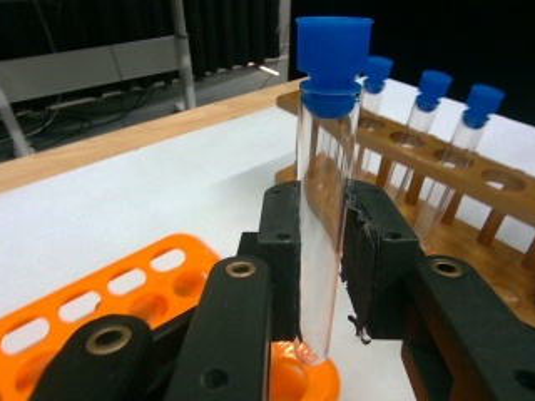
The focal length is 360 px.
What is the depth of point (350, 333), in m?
0.214
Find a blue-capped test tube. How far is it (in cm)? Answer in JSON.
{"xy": [433, 84], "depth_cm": 20.4}
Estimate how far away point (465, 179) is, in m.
0.195
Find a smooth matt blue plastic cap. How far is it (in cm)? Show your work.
Position in the image: (485, 96)
Opposite edges: (471, 125), (490, 88)
Size in pixels = √((490 - 471)² + (125 - 88)²) = 42 px
Actual size ≈ 2.1 cm
Depth = focal length · actual size / size in pixels = 360 · 2.1 / 42 = 18.0 cm
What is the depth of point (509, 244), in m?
0.275
